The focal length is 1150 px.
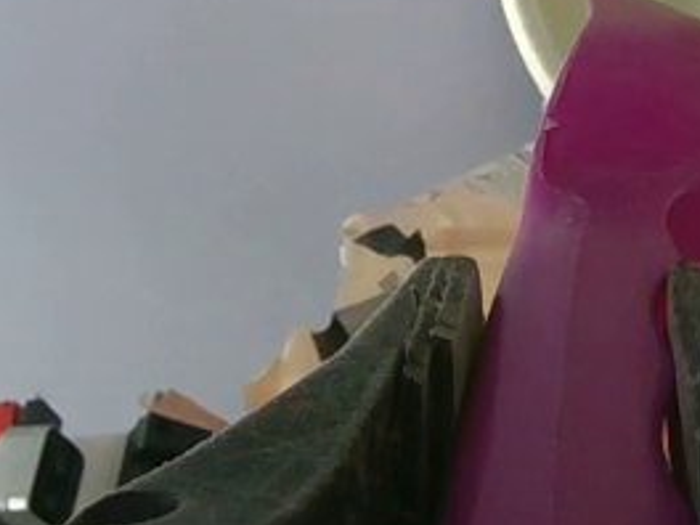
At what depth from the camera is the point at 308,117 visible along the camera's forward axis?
967mm

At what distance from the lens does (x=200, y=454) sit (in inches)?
3.60

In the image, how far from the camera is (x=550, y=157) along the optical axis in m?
0.168

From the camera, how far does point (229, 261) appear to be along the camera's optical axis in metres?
0.990

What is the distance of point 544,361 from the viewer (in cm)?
12.0

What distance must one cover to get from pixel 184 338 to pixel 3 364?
13.4 centimetres

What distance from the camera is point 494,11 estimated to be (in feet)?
3.151

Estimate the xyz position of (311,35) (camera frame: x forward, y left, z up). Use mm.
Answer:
(953, 29, 185)

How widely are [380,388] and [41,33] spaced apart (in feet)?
2.912

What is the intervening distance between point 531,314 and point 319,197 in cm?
85.6

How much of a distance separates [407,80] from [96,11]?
24.5cm

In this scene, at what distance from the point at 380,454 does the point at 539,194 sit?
79 mm

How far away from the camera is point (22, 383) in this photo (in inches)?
39.24

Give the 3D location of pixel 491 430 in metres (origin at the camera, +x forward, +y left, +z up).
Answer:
(0.113, -0.014, -0.016)

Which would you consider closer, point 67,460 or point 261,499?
point 261,499

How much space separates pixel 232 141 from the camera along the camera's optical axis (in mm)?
967

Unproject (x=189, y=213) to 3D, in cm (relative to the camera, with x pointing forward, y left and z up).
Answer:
(97.7, 12.3, 4.2)

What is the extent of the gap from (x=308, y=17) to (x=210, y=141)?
12.7cm

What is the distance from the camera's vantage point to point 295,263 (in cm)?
99.5
